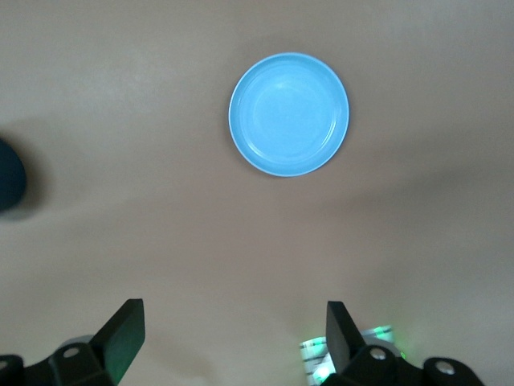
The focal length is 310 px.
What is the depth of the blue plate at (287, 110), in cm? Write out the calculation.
True size ≈ 20.1 cm
Edge pixels: (289, 53), (289, 176)
Apparent size = 176 - 53 = 123 px
Depth = focal length × true size / apparent size = 310 × 20.1 / 123 = 50.7 cm
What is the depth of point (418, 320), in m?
0.638
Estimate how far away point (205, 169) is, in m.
0.568
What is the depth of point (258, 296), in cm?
63.6
